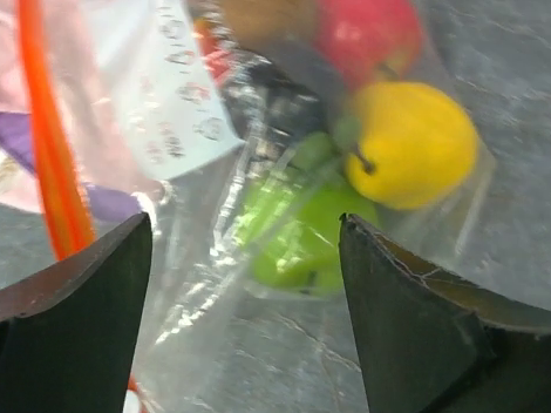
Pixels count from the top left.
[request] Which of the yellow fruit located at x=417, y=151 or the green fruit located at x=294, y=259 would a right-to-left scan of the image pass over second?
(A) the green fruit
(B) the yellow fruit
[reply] (A)
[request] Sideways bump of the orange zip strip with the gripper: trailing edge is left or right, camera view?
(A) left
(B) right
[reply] (B)
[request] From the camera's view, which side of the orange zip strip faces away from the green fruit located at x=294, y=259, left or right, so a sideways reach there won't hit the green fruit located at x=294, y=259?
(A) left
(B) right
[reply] (A)
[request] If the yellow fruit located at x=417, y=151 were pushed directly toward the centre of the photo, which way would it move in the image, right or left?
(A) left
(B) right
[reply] (A)
